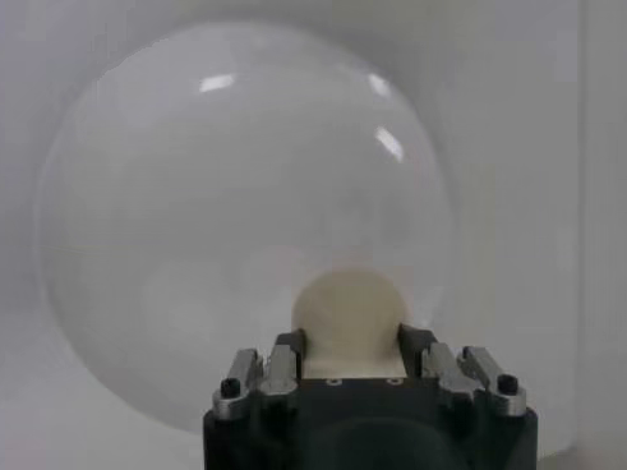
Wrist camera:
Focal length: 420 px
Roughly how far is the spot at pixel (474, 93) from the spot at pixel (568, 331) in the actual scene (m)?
The distance is about 0.27 m.
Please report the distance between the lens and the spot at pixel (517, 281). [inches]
Somewhere near 16 in.
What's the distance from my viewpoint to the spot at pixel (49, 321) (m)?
0.31 m or so.
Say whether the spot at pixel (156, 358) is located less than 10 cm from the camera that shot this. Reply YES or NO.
NO
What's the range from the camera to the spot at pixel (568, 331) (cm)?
43 cm from the camera.
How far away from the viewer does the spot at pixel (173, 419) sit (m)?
0.31 m, roughly.
